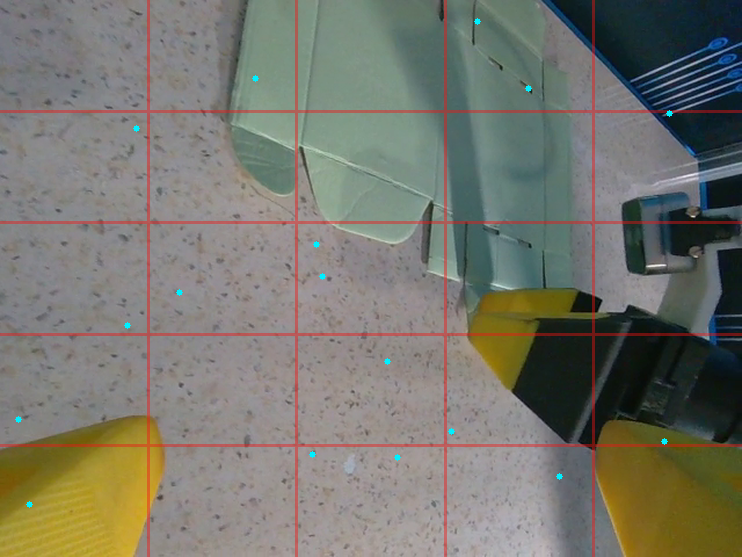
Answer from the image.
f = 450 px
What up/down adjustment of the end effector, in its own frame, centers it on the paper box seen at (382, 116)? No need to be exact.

Up 34 mm.

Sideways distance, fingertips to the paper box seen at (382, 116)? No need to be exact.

Right 2 mm.

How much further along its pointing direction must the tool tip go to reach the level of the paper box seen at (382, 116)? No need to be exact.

234 mm.

